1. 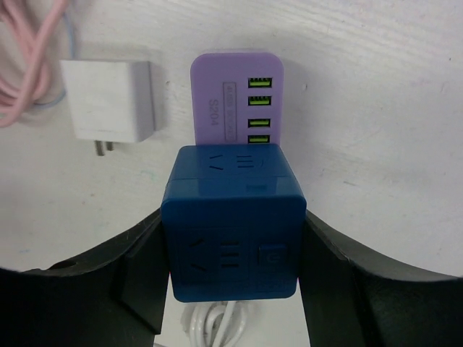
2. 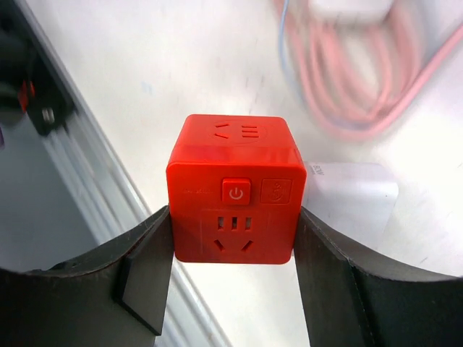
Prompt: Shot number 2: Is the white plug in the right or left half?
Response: right

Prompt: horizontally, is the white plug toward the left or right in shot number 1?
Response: left

